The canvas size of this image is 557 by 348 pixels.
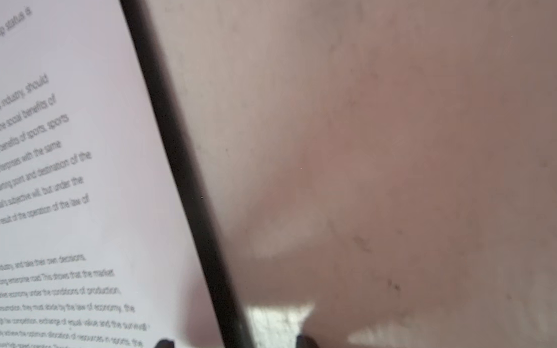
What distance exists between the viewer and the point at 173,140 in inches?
3.67

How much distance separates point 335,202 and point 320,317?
3.2 cm

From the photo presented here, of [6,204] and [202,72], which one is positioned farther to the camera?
[6,204]

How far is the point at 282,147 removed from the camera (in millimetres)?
84

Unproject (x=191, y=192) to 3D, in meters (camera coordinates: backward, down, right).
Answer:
(-0.096, 0.005, -0.026)

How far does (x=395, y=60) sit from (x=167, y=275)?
3.45 inches

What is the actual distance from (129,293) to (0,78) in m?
0.09

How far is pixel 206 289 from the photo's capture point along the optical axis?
104 millimetres

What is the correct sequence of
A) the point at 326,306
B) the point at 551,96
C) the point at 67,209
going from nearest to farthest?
the point at 551,96
the point at 326,306
the point at 67,209

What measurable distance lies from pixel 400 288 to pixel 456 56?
0.162ft

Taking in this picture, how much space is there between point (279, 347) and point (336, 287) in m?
0.03

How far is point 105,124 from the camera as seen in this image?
0.10 metres

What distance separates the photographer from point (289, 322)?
0.322 ft

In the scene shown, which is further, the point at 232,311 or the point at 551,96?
the point at 232,311

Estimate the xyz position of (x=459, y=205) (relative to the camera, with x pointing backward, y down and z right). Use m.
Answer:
(-0.076, 0.006, 0.037)

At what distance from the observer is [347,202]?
8.3 cm

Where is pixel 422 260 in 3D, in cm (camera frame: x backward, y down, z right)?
(-8.2, 1.8, 3.2)

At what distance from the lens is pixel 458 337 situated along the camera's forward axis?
0.08 m

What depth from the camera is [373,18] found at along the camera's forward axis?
0.07 meters

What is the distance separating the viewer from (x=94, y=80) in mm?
95

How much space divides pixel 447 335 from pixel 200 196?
69mm

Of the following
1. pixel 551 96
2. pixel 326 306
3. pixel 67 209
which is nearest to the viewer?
pixel 551 96

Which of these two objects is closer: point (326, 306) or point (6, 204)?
point (326, 306)
